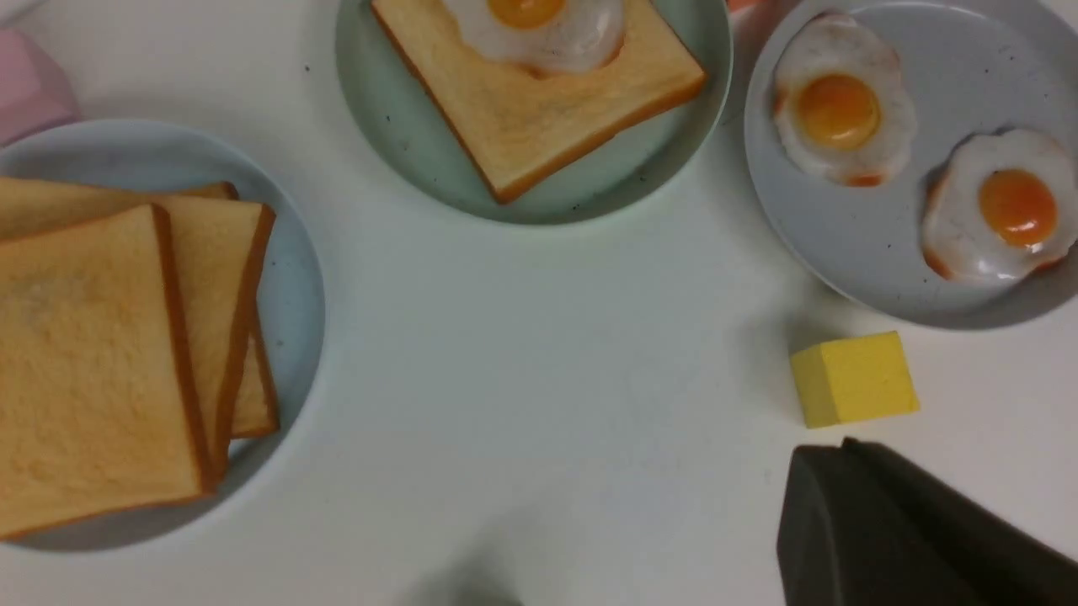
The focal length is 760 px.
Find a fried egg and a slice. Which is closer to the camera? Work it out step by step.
Fried egg: pixel (844, 103), depth ~ 37.0 cm
Slice: pixel (103, 443), depth ~ 28.4 cm
Compare the depths: 28.4 < 37.0
Closer to the camera: slice
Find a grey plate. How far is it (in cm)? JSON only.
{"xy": [986, 49], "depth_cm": 39.1}
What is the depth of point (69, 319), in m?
0.29
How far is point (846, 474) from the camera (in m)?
0.10
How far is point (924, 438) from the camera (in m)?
0.35
